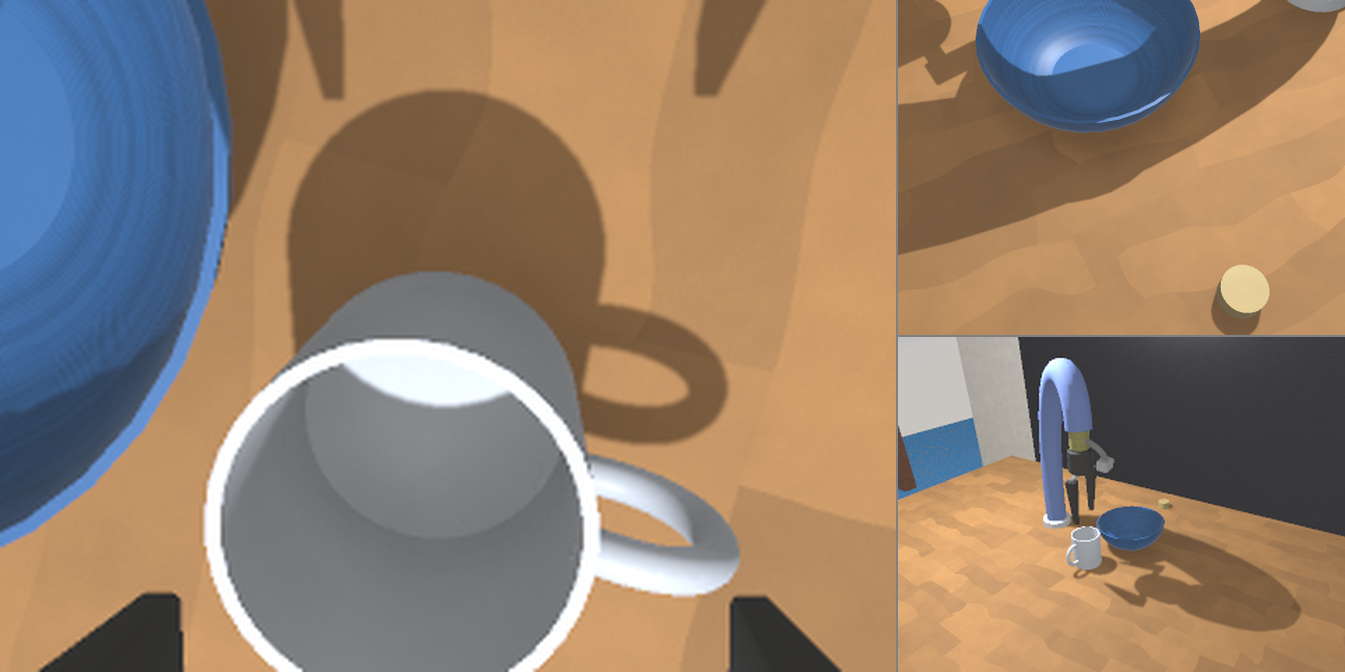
viewer distance to the mug at 432,503	30 cm.
depth to the surface at 76,160	29 cm.
depth reading for the surface at 639,293	29 cm.
range to the surface at 354,107	29 cm.
the surface at 107,25 observed depth	28 cm.
measured depth of the surface at 697,143	28 cm.
